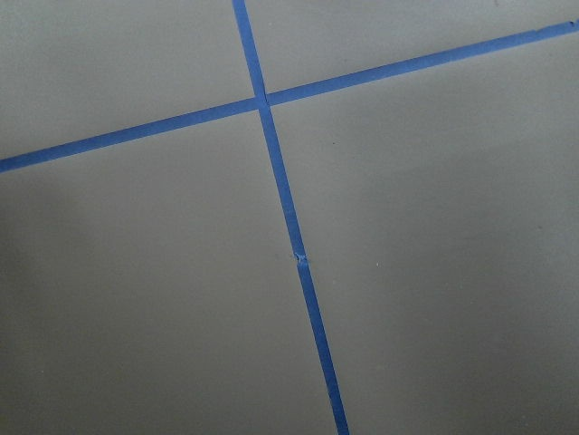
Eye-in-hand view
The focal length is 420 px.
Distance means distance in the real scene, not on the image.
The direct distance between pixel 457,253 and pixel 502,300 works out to 59 mm.
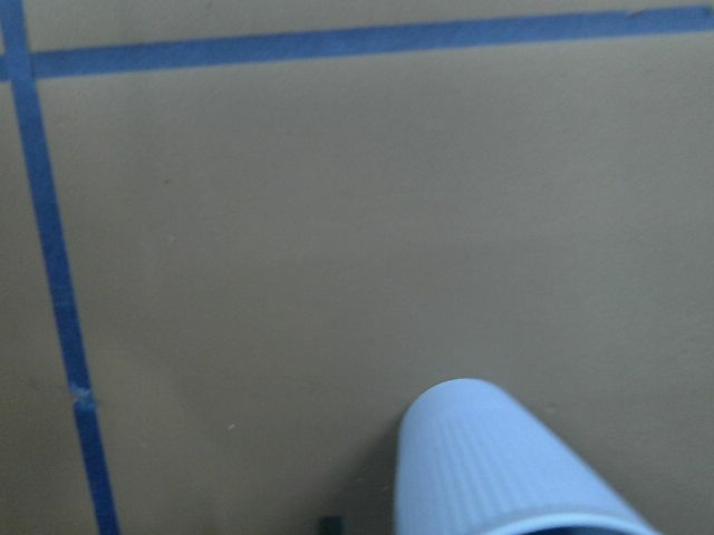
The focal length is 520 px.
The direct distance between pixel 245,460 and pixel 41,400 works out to 96 mm.
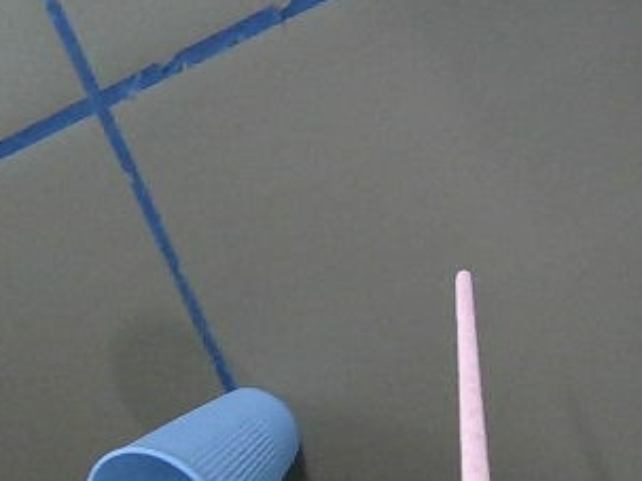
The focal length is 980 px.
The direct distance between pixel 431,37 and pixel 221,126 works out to 129 mm.
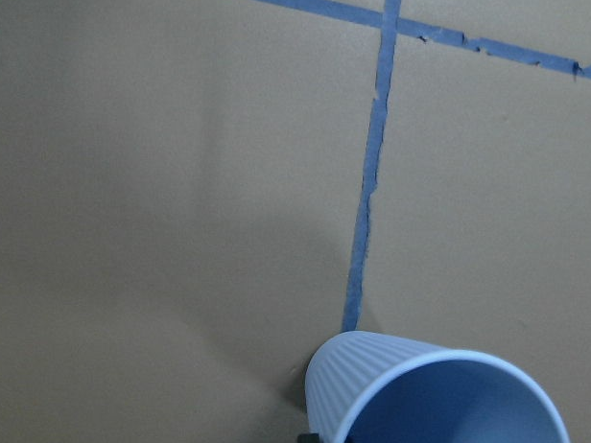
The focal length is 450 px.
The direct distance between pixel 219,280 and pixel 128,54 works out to 128 mm.
